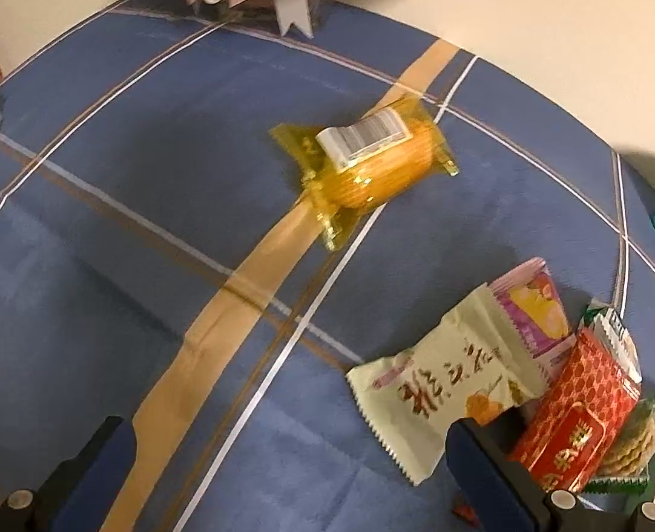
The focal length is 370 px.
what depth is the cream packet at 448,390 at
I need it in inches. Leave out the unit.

6.1

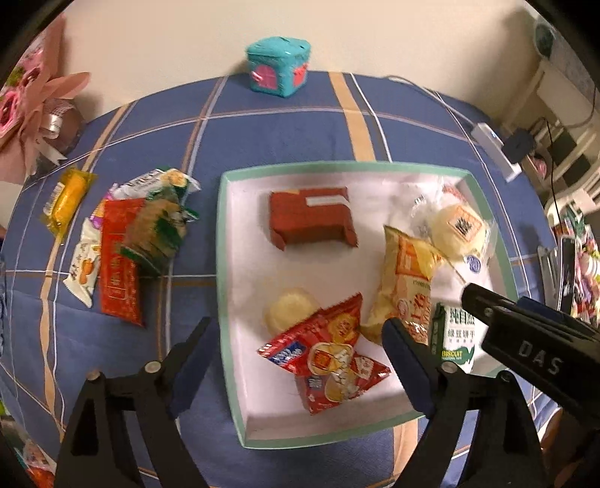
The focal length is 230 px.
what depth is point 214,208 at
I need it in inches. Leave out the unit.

8.4

